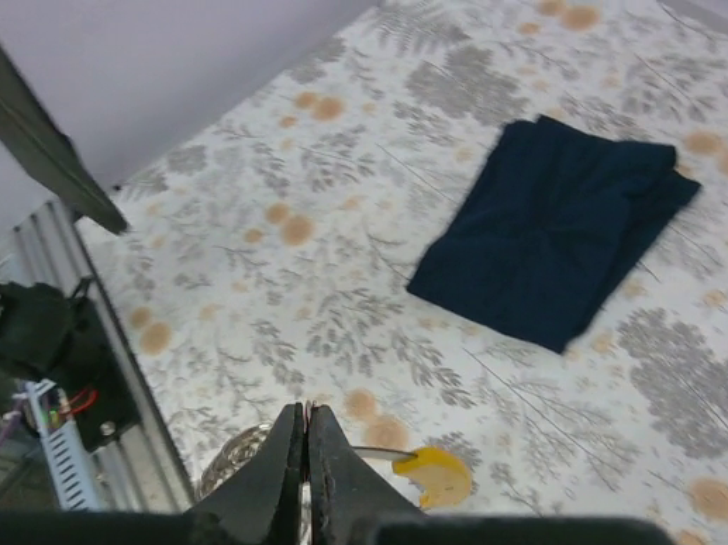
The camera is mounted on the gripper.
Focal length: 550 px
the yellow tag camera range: 454 mm
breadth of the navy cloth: 167 mm
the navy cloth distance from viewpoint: 487 mm
